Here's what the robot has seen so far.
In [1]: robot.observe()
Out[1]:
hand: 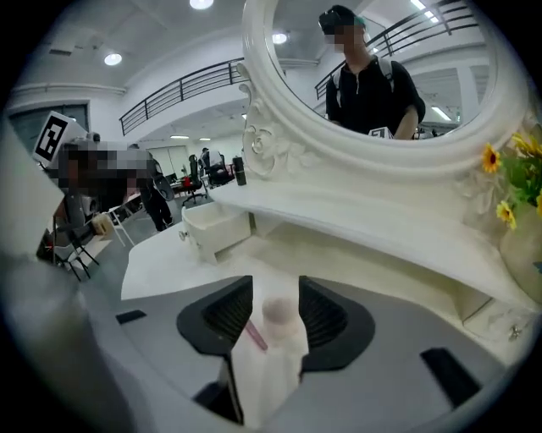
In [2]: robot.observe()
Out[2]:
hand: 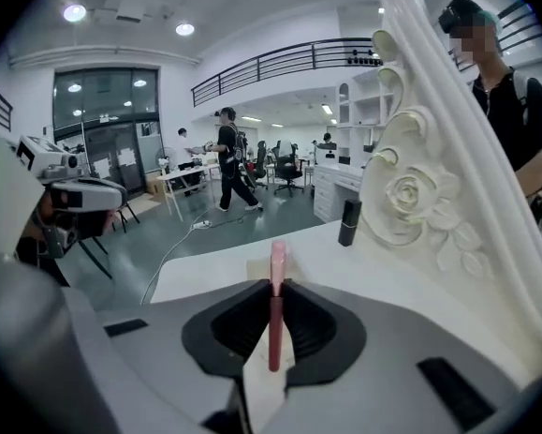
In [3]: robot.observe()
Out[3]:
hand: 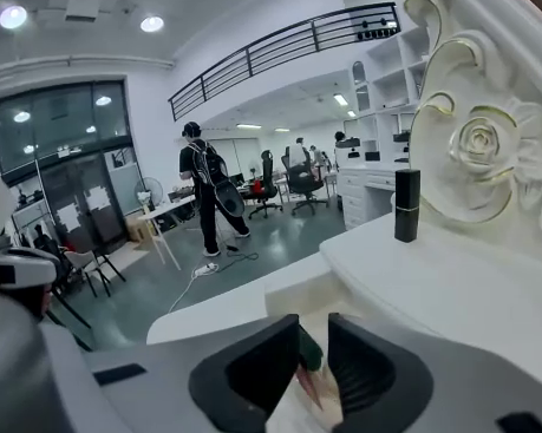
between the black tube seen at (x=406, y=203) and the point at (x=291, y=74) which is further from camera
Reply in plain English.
That's the point at (x=291, y=74).
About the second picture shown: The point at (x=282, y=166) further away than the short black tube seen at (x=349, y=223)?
yes
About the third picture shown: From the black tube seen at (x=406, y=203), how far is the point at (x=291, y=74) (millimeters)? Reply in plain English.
Looks like 3901 mm.
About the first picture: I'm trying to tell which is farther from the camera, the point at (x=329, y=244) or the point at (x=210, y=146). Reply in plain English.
the point at (x=210, y=146)
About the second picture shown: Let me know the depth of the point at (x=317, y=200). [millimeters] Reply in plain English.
Estimated at 1936 mm.
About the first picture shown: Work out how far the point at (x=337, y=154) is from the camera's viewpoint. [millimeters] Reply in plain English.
I'd say 184 mm.
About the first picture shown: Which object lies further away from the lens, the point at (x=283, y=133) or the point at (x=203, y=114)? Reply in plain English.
I'd go with the point at (x=203, y=114).
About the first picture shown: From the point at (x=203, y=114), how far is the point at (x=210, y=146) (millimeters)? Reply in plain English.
They're about 1340 mm apart.
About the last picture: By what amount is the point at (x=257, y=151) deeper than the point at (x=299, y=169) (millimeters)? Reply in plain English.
Roughly 2066 mm.
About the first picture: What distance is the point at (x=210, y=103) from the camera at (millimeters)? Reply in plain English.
Somewhere near 2493 mm.
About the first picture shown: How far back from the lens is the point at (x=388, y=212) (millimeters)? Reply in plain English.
Estimated at 144 mm.
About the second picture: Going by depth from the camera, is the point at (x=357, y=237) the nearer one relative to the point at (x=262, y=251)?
yes
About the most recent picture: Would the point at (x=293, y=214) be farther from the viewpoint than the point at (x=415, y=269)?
yes
